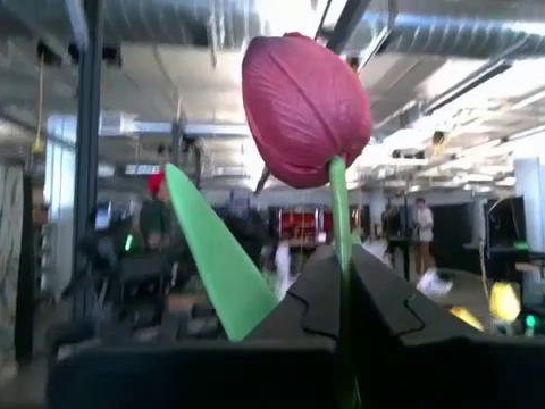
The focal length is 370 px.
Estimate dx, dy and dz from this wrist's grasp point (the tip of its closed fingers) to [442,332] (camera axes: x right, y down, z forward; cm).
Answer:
(0.9, 0.2, -5.1)

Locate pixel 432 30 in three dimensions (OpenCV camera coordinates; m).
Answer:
(1.196, -1.307, 2.661)

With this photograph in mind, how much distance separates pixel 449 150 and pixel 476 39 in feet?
8.45

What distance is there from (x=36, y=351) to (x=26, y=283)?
77.9 cm

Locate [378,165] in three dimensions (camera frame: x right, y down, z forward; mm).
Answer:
(1633, -601, 5554)

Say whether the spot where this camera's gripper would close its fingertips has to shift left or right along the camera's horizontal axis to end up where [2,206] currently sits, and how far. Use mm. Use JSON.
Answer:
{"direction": "left", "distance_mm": 2315}

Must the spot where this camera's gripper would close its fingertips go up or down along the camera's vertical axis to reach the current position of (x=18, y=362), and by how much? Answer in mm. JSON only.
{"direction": "down", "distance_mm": 1454}

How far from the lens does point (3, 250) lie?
3291 millimetres

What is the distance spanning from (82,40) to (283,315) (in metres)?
0.95

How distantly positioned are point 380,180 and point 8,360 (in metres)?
4.84

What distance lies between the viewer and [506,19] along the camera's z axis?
2.60 m

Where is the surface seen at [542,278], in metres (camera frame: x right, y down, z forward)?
(2.497, 0.690, 3.223)

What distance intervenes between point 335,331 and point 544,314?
377.4cm

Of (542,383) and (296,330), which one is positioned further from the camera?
(296,330)

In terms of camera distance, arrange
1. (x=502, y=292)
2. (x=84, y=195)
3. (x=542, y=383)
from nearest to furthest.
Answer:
(x=542, y=383), (x=502, y=292), (x=84, y=195)

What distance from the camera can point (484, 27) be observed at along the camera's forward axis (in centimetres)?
264.4

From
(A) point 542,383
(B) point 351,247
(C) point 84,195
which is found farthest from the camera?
(C) point 84,195

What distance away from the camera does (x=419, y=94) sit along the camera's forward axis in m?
4.42

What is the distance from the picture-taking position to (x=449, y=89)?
4.18m

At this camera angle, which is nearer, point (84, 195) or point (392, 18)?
point (84, 195)

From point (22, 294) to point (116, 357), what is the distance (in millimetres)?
4283

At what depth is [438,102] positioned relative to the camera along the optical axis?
4.32 metres

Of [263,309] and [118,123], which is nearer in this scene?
[263,309]

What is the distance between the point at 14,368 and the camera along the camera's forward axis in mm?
3359

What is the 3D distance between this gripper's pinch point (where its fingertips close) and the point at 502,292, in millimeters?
486

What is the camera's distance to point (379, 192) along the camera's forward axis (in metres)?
5.56

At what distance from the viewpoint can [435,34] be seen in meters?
2.70
